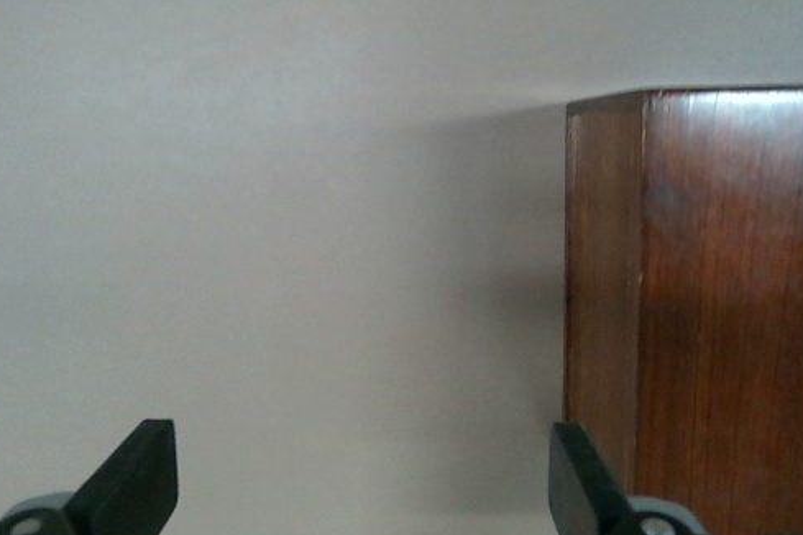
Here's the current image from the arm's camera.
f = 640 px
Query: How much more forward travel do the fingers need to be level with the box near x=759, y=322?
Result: About 22.2cm.
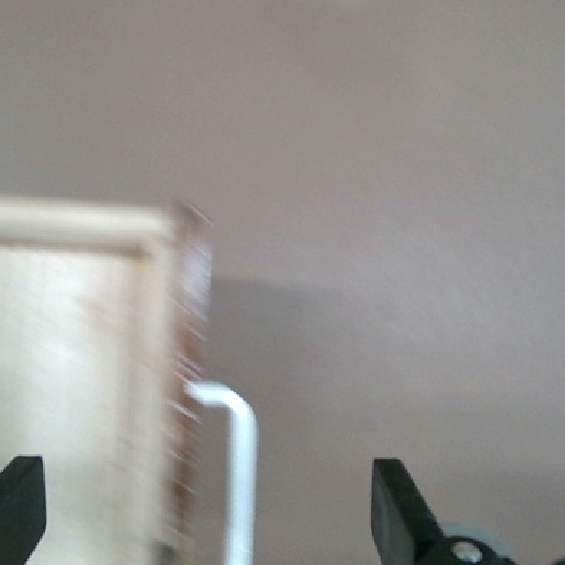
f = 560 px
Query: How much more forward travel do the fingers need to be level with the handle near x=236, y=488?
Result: About 23.6cm.
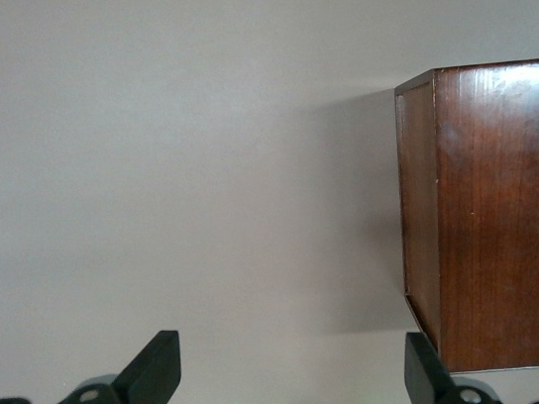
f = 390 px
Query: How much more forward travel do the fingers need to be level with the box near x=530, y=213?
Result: About 24.7cm.
